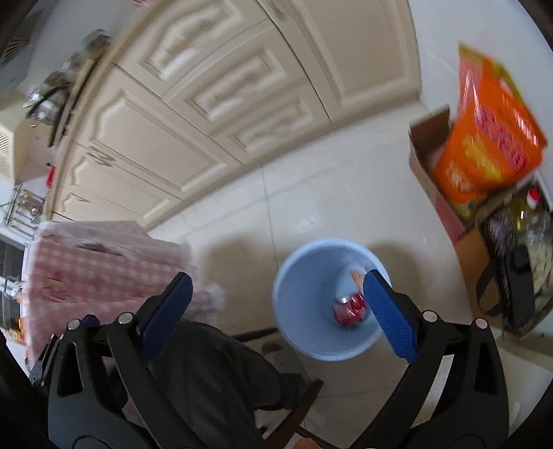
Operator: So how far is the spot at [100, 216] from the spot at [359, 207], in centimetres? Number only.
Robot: 143.6
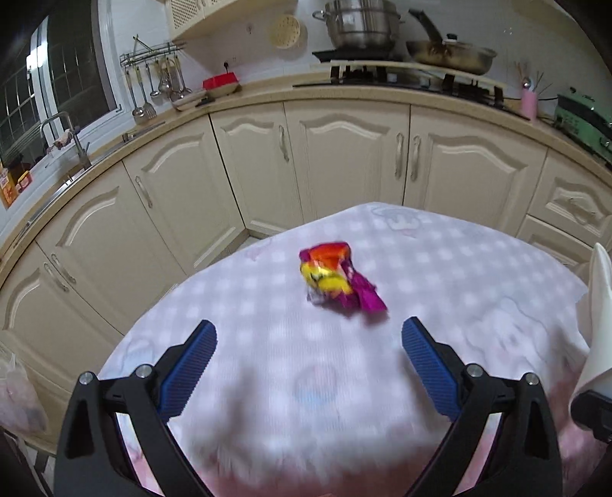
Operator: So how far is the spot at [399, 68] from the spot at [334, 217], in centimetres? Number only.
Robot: 66.4
